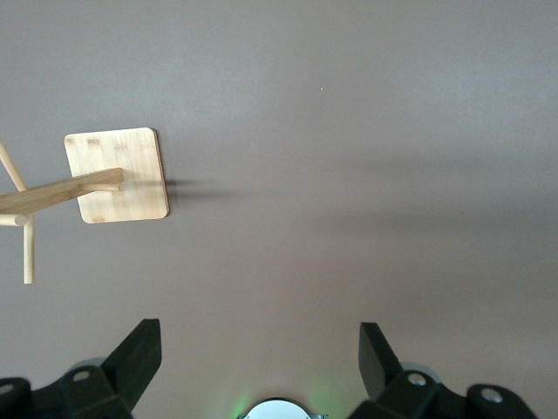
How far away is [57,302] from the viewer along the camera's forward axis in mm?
674

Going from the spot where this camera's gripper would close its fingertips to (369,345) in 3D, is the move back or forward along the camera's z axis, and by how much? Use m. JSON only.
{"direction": "back", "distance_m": 0.031}

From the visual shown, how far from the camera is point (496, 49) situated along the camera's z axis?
0.534 meters

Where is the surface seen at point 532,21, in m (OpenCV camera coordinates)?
(0.389, -0.298, 0.523)

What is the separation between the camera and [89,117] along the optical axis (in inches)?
22.82

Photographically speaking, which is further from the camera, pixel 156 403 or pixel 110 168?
pixel 156 403

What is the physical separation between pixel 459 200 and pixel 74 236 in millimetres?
712

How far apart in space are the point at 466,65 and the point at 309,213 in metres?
0.351

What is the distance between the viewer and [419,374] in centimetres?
12.1

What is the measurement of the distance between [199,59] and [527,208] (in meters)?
0.623

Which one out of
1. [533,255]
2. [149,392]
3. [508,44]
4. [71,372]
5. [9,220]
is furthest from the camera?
[149,392]

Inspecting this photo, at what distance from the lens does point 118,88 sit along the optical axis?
1.858ft

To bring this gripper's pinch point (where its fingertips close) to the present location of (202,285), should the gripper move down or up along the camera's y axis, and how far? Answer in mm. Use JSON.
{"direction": "down", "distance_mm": 76}

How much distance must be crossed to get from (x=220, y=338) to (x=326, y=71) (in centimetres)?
54.0

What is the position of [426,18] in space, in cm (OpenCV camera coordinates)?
(22.8, -30.5, 52.6)

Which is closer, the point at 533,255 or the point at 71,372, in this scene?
the point at 71,372

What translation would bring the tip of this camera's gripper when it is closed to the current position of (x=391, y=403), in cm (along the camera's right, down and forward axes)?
(4.2, -0.7, -6.7)

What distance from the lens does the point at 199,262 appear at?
642 millimetres

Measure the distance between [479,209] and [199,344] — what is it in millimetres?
595

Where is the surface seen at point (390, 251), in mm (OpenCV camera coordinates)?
(200, 71, 624)

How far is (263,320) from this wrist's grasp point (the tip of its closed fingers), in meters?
0.528

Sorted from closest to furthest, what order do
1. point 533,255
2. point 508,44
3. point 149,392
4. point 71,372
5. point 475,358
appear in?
point 71,372, point 508,44, point 533,255, point 475,358, point 149,392

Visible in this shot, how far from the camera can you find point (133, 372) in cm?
12.5

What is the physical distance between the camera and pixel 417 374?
119mm

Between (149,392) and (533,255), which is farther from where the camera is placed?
(149,392)

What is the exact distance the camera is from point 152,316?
675 millimetres

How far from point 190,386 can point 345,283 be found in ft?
1.315
